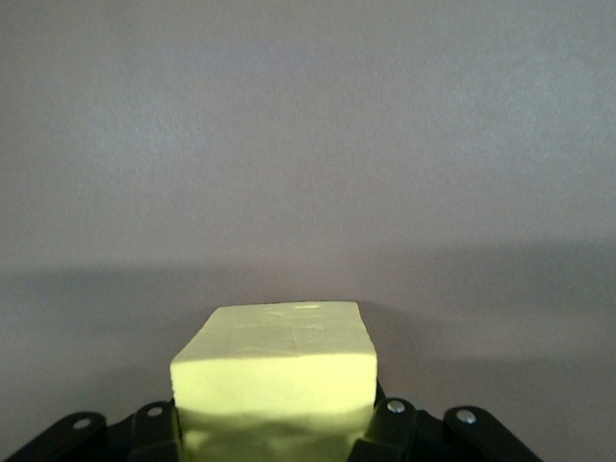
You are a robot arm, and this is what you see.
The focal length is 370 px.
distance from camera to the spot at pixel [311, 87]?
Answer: Roughly 0.169 metres.
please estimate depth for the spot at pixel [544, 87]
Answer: 0.163 metres from the camera.
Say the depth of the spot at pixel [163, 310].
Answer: 0.183 metres.
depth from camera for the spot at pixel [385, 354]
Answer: 0.178 metres or so.
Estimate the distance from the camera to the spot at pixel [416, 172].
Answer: About 0.170 metres from the camera.
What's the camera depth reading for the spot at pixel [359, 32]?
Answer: Around 0.166 metres.
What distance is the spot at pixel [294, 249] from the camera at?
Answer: Roughly 0.176 metres from the viewpoint.
